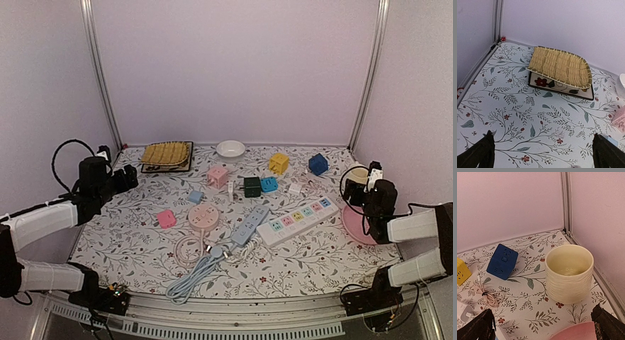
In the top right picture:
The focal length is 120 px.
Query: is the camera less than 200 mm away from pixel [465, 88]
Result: No.
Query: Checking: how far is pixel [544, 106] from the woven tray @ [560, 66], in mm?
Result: 163
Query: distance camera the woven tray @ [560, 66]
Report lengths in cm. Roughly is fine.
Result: 41
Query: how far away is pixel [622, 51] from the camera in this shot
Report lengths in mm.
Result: 432
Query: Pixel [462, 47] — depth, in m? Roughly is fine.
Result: 0.29
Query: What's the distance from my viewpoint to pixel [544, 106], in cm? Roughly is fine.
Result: 31
